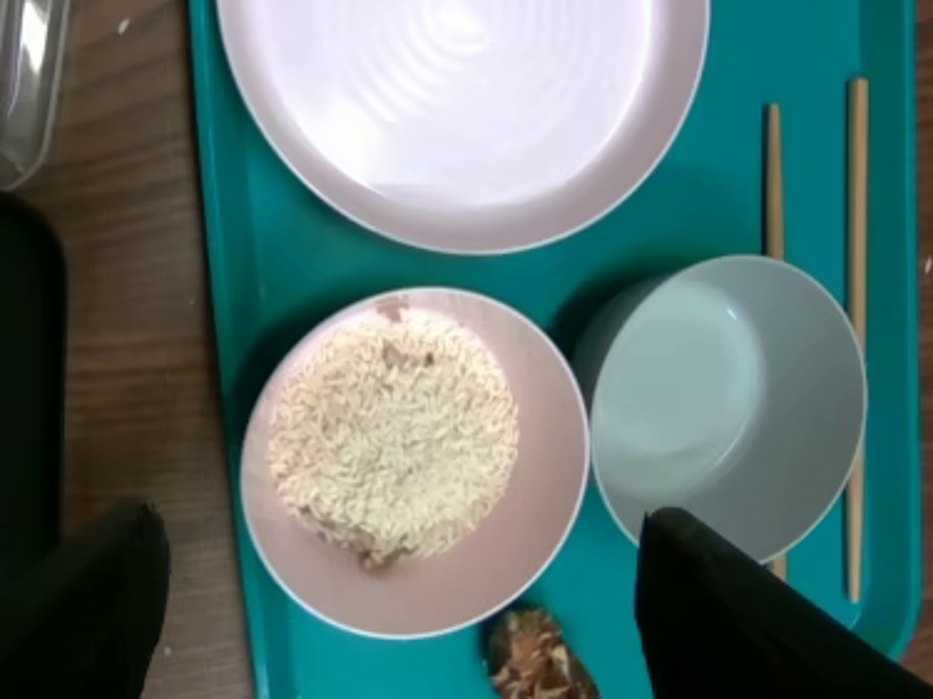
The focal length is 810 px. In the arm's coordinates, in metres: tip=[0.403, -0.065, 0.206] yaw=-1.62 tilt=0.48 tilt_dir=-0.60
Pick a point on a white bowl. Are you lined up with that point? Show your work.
White bowl: at (411, 600)
Spot straight below the gripper: (252, 317)
Gap right in the image ≈ 0.053 m
Gap up in the image ≈ -0.100 m
Image right, in the arm's axes = (cos(yaw), sin(yaw)) = (cos(-1.62), sin(-1.62)) = (-0.049, -0.999)
Image up, in the arm's axes = (-sin(yaw), cos(yaw)) = (0.999, -0.049)
Move = gap right × image right + gap up × image up = 0.053 × (-0.049, -0.999) + (-0.100) × (0.999, -0.049) = (-0.102, -0.048) m
Goal = tip + move = (0.403, -0.065) + (-0.102, -0.048) = (0.301, -0.113) m
Distance to move = √((-0.102)² + (-0.048)²) = 0.113 m
Lined up (within 0.02 m)? 0.113 ≥ 0.02, so no
